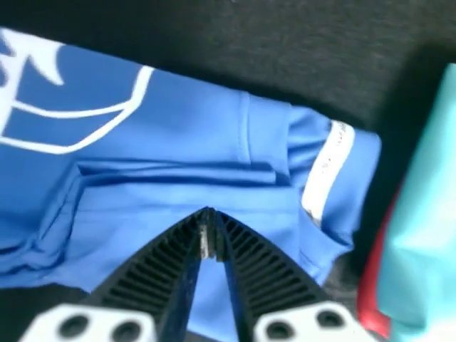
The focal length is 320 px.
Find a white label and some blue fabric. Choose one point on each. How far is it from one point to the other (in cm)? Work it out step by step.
White label: at (330, 160), depth ≈ 16.1 cm
Blue fabric: at (95, 182), depth ≈ 16.6 cm
Difference across the image ≈ 11.9 cm
Depth difference = 16.6 - 16.1 = 0.5 cm
Straight-line distance = √(difference across the image² + depth difference²) = √(11.9² + 0.5²) = 11.9 cm
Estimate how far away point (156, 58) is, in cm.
16.3
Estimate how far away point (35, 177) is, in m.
0.17
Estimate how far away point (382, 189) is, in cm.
17.5
